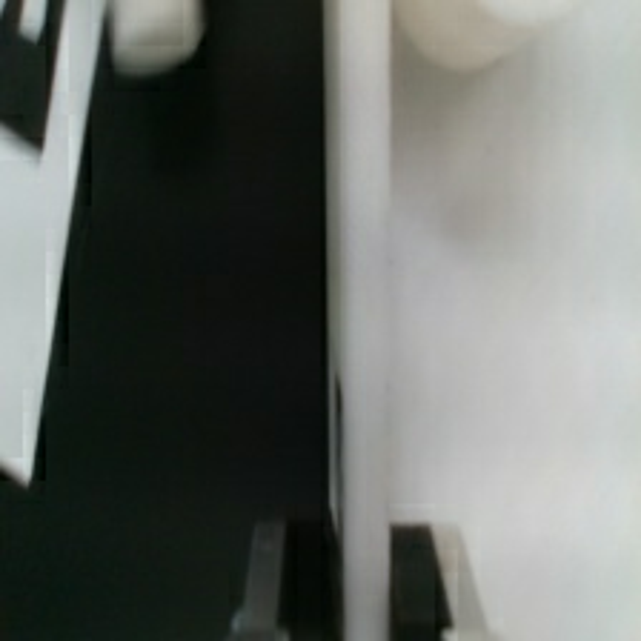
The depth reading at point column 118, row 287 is 0.138m.
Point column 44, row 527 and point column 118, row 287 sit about 0.053m from each other.
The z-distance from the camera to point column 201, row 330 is 0.136m.
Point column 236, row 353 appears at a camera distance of 0.135m.
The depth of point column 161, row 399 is 0.139m.
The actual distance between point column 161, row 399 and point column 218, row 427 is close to 0.019m.
